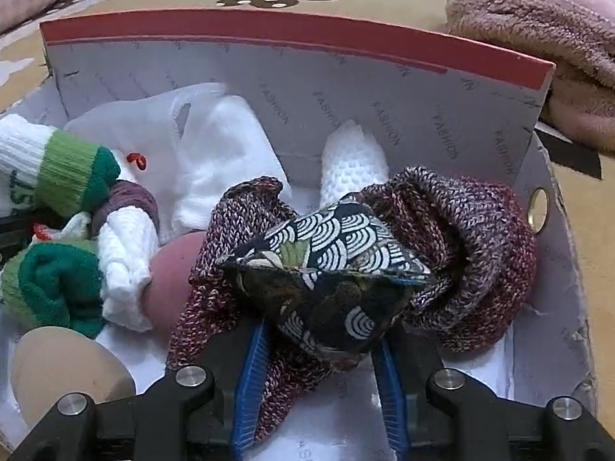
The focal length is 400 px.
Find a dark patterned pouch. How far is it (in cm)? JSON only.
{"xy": [329, 278], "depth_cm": 8.3}
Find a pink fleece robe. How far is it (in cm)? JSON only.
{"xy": [614, 27], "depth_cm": 21.1}
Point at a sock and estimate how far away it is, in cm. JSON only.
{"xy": [46, 168], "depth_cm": 12.3}
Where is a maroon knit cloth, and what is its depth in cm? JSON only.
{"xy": [458, 233], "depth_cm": 10.6}
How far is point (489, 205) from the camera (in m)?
0.110
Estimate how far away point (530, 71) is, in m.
0.127
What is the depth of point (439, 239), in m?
0.107
